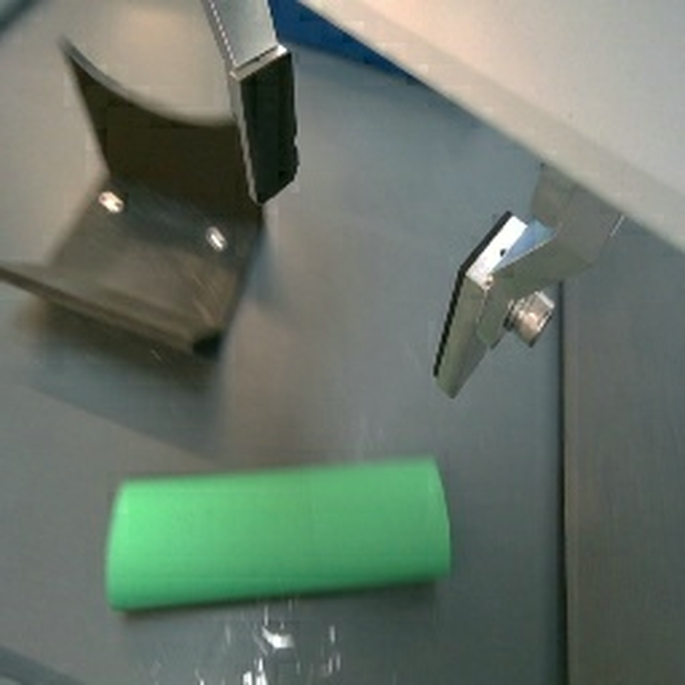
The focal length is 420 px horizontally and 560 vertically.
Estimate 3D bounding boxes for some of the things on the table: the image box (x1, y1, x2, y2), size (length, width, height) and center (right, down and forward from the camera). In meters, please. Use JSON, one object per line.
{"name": "green cylinder", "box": [107, 458, 450, 610], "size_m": [0.149, 0.041, 0.030], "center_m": [-0.027, 0.069, 0.197]}

